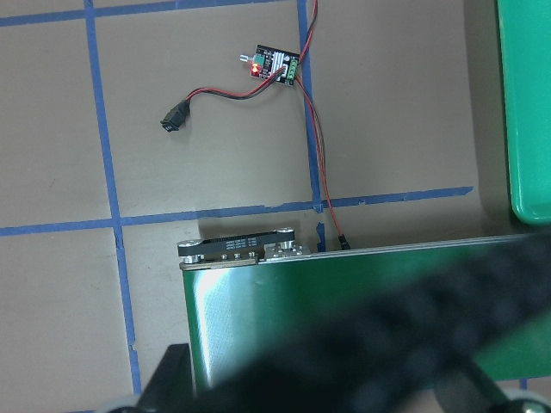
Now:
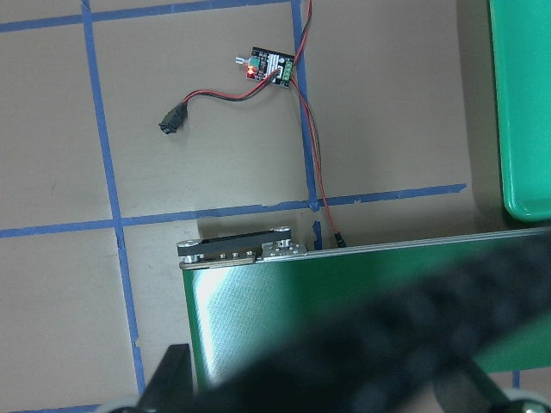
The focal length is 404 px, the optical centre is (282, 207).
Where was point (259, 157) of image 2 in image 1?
[262, 157]
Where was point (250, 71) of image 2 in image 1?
[255, 69]
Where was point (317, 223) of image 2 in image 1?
[320, 225]
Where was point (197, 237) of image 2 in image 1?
[198, 237]
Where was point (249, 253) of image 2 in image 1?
[251, 254]
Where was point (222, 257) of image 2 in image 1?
[224, 258]
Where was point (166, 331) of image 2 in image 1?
[164, 334]
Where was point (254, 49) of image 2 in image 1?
[259, 47]
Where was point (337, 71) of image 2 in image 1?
[343, 71]
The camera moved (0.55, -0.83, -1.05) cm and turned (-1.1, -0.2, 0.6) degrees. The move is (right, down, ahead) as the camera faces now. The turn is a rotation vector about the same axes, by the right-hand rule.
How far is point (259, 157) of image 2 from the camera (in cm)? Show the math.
In image 1: (262, 157)
Lens distortion: small
With the camera's turn undone = (262, 157) rotated by (1.1, 0.2, -0.6) degrees = (263, 149)
Parallax in y = 149 − 157 = -8 px, too small to triangulate
Depth by eye ≈ 48.0 cm
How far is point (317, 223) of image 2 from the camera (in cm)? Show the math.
In image 1: (320, 225)
Lens distortion: small
With the camera's turn undone = (320, 225) rotated by (1.1, 0.2, -0.6) degrees = (322, 217)
Parallax in y = 217 − 223 = -6 px, too small to triangulate
Depth by eye ≈ 49.5 cm
